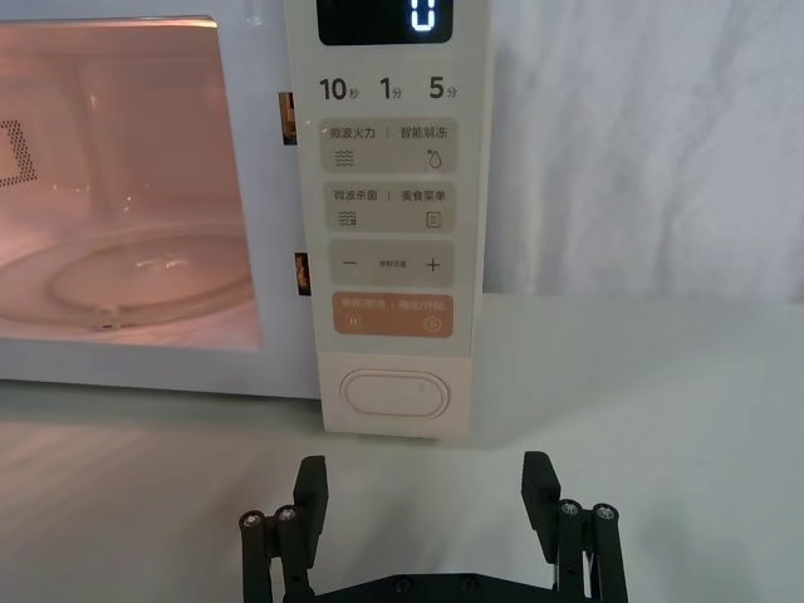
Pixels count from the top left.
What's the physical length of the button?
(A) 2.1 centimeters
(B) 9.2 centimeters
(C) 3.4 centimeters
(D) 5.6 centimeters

(D) 5.6 centimeters

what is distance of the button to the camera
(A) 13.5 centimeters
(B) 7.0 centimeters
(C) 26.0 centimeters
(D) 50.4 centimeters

(C) 26.0 centimeters

